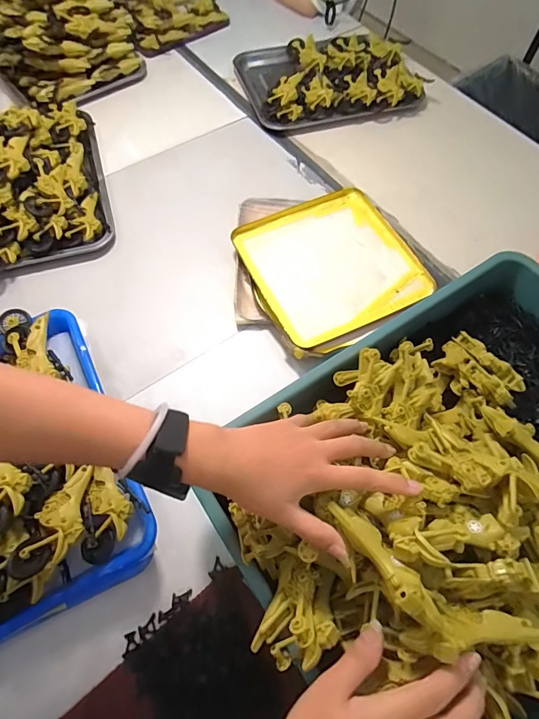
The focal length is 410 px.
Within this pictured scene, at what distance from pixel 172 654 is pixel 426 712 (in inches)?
9.82

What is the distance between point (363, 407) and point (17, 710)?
449 mm

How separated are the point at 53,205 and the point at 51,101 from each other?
28.5 cm

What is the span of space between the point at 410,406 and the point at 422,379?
0.07 metres

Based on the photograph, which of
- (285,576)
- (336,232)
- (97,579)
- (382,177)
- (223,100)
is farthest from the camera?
(223,100)

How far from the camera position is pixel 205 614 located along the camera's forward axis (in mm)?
429

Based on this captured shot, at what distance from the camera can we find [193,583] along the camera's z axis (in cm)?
44.9

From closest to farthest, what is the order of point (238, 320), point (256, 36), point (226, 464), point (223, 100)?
point (226, 464) < point (238, 320) < point (223, 100) < point (256, 36)

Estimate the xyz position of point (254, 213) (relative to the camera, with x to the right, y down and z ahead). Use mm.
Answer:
(-24, -241, 678)

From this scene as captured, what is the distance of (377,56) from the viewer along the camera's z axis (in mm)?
860

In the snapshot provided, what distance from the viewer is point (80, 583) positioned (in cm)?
40.7

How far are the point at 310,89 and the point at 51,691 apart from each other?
1.00 meters

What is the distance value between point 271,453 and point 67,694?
0.33 metres

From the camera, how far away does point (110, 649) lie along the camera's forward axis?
0.42m

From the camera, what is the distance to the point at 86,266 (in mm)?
640

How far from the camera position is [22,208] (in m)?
0.61

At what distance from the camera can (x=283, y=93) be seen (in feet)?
2.53

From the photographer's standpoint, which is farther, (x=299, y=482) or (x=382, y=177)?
(x=382, y=177)

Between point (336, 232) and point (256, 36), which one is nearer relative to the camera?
point (336, 232)

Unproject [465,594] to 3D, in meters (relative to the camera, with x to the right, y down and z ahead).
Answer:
(0.161, 0.193, 0.336)

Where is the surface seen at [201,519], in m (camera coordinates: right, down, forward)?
(-0.078, 0.184, 0.470)

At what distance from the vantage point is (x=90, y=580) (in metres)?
0.41

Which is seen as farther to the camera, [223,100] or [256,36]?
[256,36]
